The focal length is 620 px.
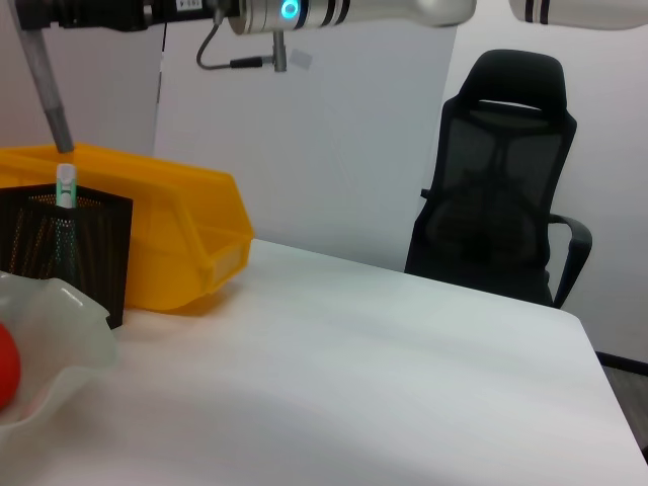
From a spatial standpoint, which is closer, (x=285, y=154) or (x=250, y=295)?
(x=250, y=295)

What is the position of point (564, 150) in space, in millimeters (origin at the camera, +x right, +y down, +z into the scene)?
(877, -338, 2206)

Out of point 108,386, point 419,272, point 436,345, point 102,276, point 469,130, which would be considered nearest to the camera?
point 108,386

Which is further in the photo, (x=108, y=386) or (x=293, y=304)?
(x=293, y=304)

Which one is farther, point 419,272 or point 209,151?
point 419,272

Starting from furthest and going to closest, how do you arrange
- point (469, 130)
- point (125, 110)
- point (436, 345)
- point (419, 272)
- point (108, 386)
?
point (469, 130) → point (419, 272) → point (125, 110) → point (436, 345) → point (108, 386)

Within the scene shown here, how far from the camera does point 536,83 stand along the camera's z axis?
218.9 cm

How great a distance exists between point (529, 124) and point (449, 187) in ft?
1.166

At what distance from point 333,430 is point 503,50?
6.866 feet

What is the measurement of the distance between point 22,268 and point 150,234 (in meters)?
0.108

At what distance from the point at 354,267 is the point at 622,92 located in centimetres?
192.4

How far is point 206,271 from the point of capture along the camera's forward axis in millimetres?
534

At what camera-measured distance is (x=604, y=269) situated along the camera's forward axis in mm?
2485

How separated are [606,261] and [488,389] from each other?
2201mm

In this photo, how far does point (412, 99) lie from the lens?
0.840 meters

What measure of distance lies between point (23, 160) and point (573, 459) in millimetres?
494

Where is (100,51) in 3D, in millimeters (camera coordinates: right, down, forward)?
(-258, -232, 744)

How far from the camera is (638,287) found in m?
2.486

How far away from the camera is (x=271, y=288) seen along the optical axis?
683 mm

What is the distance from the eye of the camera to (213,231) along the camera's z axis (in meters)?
0.652

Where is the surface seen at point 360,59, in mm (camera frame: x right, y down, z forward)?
(59, -251, 833)

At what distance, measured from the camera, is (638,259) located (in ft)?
8.060

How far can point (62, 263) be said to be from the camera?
0.447 metres
